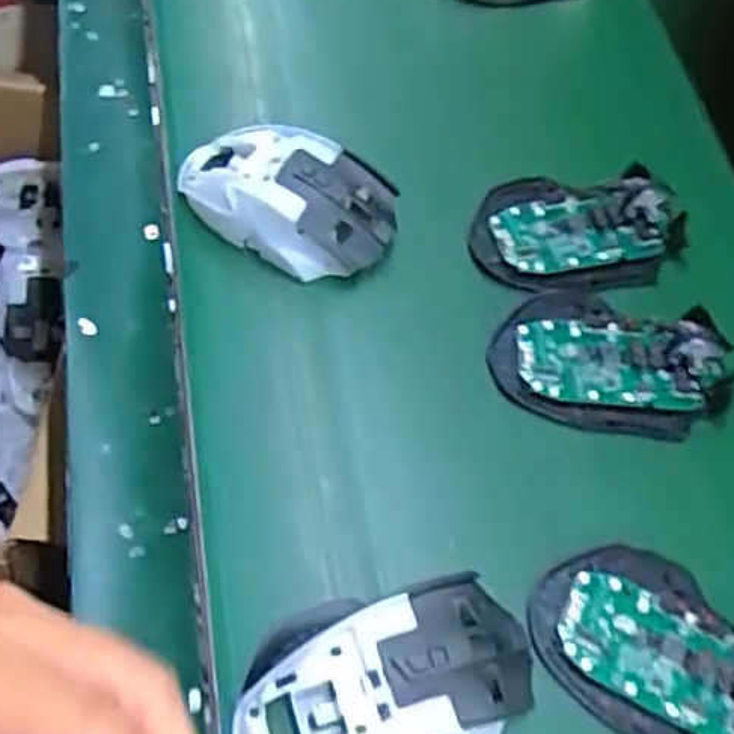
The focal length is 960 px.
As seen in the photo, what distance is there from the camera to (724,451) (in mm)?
459

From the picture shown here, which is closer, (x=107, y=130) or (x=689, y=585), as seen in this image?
(x=689, y=585)

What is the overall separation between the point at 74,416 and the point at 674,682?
0.28 meters

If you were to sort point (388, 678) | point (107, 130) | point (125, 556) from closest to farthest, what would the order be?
point (388, 678)
point (125, 556)
point (107, 130)

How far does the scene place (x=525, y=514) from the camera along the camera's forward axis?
0.43 metres

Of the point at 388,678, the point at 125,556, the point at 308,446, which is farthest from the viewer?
the point at 308,446

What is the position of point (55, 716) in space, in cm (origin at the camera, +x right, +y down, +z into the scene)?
(-7.9, 8.8, 24.7)

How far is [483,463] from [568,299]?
0.334 feet

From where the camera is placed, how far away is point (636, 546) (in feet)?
1.41

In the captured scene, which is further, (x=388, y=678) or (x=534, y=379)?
(x=534, y=379)

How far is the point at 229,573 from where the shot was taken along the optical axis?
414mm

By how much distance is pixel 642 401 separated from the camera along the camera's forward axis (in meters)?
0.46

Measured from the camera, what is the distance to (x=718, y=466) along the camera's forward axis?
455 mm

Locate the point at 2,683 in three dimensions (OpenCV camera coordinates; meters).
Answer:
(-0.093, 0.080, 0.247)

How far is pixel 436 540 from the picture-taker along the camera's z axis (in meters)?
0.42

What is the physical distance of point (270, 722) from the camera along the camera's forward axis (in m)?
0.37

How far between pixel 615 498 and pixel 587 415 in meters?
0.04

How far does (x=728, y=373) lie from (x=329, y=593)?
0.23 m

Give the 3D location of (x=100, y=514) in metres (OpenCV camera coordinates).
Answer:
(-0.113, 0.062, 0.408)

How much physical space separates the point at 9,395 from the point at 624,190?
466 mm

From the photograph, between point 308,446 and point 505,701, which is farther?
point 308,446

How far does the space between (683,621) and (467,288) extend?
181 millimetres

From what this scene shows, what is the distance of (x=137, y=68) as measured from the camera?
0.52 m
